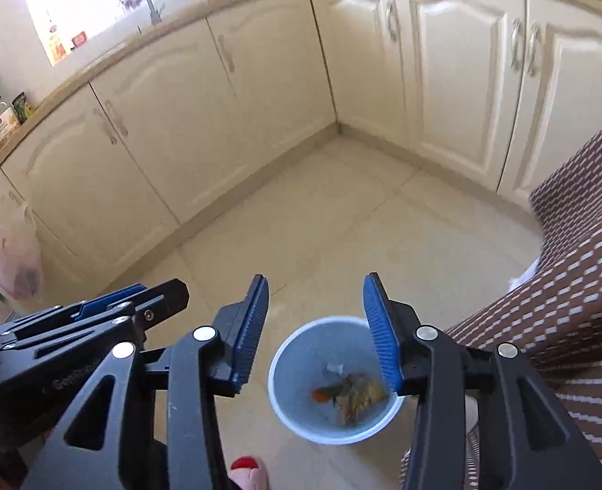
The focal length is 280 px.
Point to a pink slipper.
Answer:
[250,479]

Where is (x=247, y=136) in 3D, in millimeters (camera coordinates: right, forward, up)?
(-210, 1013, 412)

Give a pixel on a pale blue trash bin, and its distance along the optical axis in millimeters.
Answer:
(295, 366), 537 millimeters

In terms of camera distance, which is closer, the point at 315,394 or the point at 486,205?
the point at 315,394

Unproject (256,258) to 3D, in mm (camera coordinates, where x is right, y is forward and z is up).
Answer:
(-157, 982, -48)

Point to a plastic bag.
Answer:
(11,257)

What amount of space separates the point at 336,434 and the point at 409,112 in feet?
3.218

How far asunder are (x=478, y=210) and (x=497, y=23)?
2.096ft

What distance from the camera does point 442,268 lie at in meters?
0.774

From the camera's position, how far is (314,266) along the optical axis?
2.959 ft

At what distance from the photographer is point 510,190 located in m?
0.703

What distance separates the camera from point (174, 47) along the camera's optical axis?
64.0 centimetres

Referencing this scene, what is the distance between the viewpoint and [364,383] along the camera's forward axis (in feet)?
1.899

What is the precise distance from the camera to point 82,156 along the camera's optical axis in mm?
658

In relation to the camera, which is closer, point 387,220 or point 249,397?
point 249,397

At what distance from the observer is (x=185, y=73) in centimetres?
72.0

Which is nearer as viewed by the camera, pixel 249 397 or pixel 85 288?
pixel 249 397

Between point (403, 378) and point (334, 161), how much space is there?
1201mm

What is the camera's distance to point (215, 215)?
1.138m

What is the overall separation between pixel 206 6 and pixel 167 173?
1.953 ft
